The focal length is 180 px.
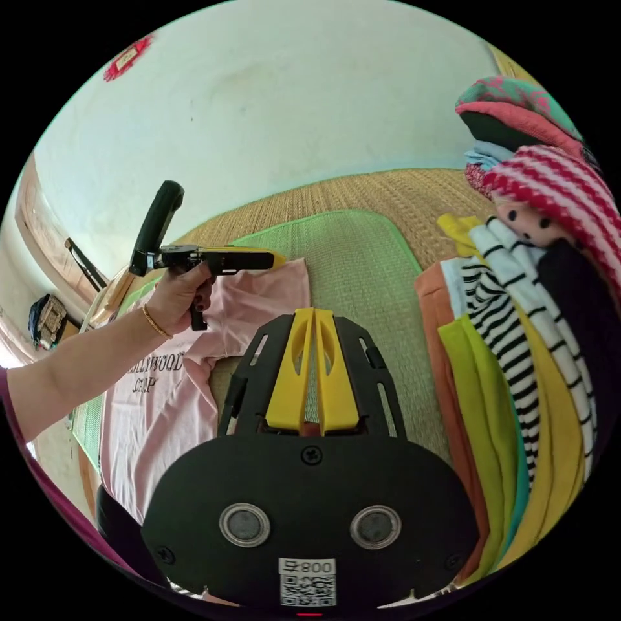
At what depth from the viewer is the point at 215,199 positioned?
63.3 cm

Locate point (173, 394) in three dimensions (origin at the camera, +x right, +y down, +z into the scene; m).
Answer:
(-0.265, 0.148, 0.265)

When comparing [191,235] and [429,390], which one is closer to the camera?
[429,390]

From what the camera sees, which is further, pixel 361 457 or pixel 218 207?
pixel 218 207

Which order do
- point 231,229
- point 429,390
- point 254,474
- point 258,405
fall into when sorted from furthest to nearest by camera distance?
point 231,229 > point 429,390 > point 258,405 > point 254,474

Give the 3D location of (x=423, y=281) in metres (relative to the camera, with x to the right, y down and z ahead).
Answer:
(0.140, -0.044, 0.202)

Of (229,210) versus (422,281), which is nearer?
(422,281)

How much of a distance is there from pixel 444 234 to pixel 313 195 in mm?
441

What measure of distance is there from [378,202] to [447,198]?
0.740 feet

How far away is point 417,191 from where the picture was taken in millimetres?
424

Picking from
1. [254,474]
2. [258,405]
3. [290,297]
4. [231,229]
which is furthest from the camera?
[231,229]

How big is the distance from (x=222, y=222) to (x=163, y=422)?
27.81 inches

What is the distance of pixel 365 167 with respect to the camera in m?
0.57

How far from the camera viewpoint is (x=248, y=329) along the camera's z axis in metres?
0.30

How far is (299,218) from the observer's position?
18.60 inches

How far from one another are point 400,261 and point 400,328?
13.9cm

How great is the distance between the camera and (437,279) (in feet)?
0.58

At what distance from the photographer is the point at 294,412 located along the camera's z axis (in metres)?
0.06

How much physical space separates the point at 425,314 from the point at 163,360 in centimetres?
51.6

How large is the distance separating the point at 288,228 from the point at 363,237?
0.21m

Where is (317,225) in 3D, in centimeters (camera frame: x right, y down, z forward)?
(1.3, -22.9, 42.6)

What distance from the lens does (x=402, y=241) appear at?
0.33 m

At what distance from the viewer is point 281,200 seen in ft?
1.93
